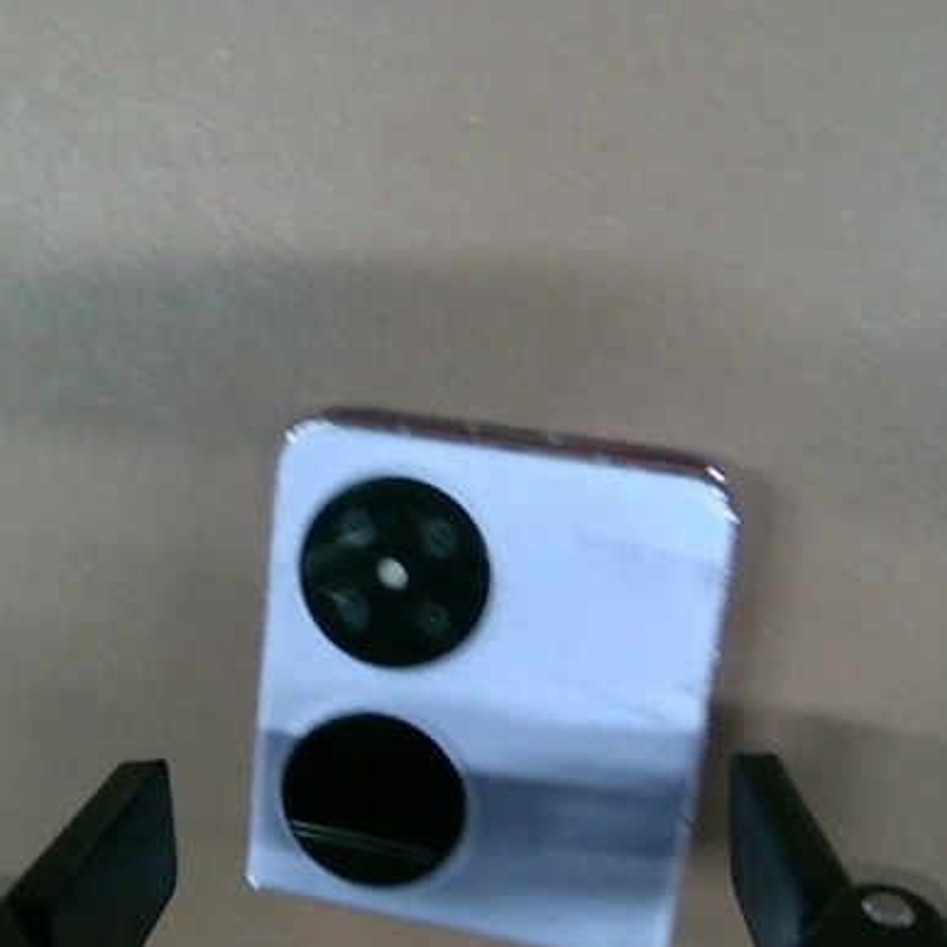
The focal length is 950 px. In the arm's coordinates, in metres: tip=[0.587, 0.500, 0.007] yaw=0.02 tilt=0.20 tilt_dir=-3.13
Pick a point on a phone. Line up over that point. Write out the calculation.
Phone: pixel (497, 683)
Going straight down, the gripper lands at: (452, 774)
Gap right in the image: about 0.009 m
Gap up in the image: about 0.020 m
Image right, in the arm's axes = (cos(yaw), sin(yaw)) = (cos(0.02), sin(0.02)) = (1.000, 0.020)
Image up, in the arm's axes = (-sin(yaw), cos(yaw)) = (-0.020, 1.000)
Move = gap right * image right + gap up * image up = 0.009 * (1.000, 0.020) + 0.020 * (-0.020, 1.000) = (0.009, 0.020) m
Goal = tip + move = (0.587, 0.500) + (0.009, 0.020) = (0.596, 0.520) m
Length of the move = sqrt(0.009^2 + 0.020^2) = 0.022 m
Lined up before moving (within 0.02 m)? 0.022 >= 0.02, so no
